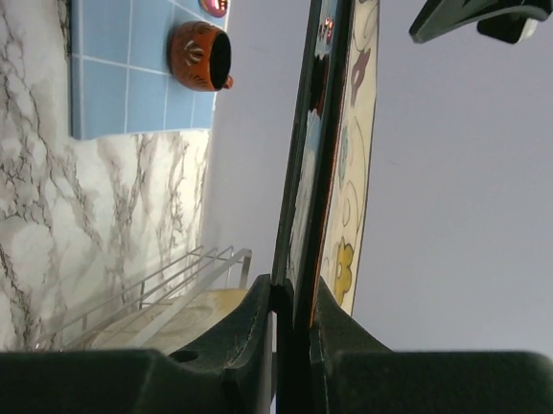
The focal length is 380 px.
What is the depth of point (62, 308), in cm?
38.5
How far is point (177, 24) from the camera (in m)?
0.47
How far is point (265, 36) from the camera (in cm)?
60.9
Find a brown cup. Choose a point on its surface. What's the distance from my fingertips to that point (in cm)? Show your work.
Where the fingertips would meet: pixel (293, 281), depth ≈ 14.9 cm
Brown cup: pixel (198, 50), depth ≈ 44.1 cm
Forward = object depth − fingertip depth = 44.1 − 14.9 = 29.2 cm
Right of the fingertips ≈ -12.4 cm
Down from the fingertips ≈ -23.4 cm
Straight-line distance = √(forward² + right² + down²) = √(29.2² + (-12.4)² + (-23.4)²) = 39.4 cm
